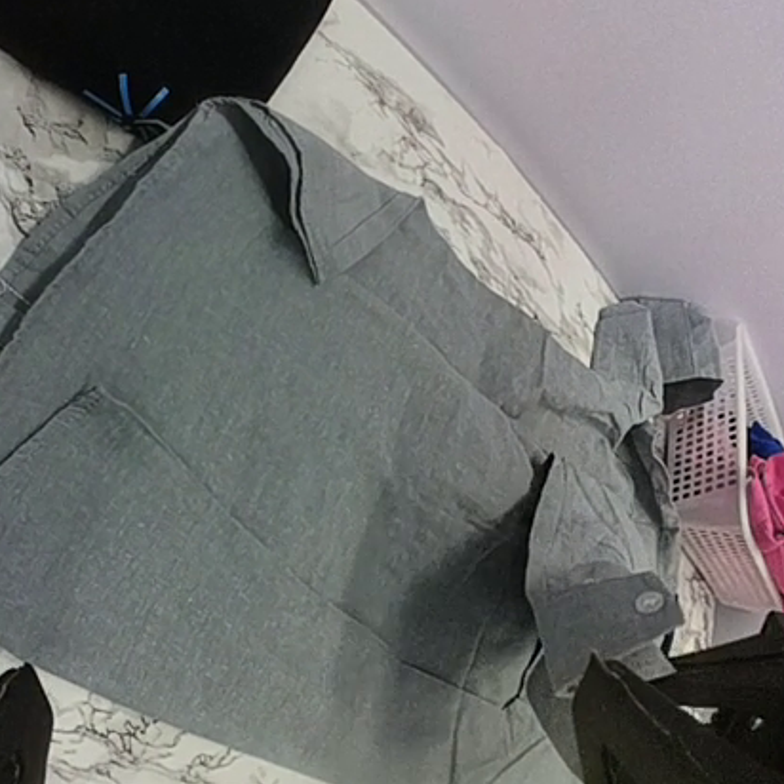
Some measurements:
**Would moving the gripper 9 cm in its pointing direction leave it still before the grey garment at (x=215, y=461)? Format: JSON**
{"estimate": true}

**how far left-right is the grey garment at (x=215, y=461) relative to the hand
Use cm. Format: JSON Use signs: + is left.**
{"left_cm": 4.2}

**you're the gripper. is the black cloth at (x=195, y=2) less than 56 cm from your fingertips? Format: JSON**
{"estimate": true}

